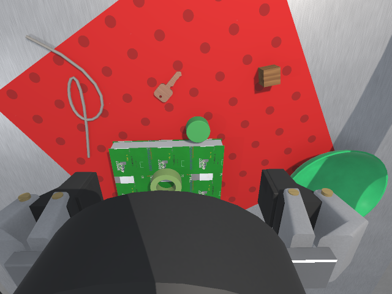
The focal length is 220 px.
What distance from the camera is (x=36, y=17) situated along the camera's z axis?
0.28m

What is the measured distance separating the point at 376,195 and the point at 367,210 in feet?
0.11

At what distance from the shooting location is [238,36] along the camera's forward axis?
30.8 cm

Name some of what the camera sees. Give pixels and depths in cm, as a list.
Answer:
- bowl (346,177): 43.5 cm
- book (171,155): 36.0 cm
- block (269,75): 31.3 cm
- cylinder (198,129): 34.8 cm
- key (166,88): 33.1 cm

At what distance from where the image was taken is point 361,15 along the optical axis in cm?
30.7

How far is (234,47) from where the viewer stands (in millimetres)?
314

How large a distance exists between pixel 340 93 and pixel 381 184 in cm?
18.5

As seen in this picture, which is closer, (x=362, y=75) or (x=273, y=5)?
(x=273, y=5)

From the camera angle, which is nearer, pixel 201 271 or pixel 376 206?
pixel 201 271

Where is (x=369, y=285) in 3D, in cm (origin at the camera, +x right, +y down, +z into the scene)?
(49.8, 39.7, 64.3)

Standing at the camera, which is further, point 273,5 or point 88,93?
point 88,93

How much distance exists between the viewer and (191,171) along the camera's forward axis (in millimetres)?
378

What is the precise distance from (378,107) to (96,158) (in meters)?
0.48

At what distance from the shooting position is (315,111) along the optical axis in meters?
0.37

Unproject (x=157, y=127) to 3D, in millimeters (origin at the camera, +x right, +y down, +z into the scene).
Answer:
(-63, -31, 363)

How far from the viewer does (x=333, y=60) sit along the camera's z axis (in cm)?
33.3

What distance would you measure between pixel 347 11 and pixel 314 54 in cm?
6.3

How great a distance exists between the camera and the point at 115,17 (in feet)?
0.94
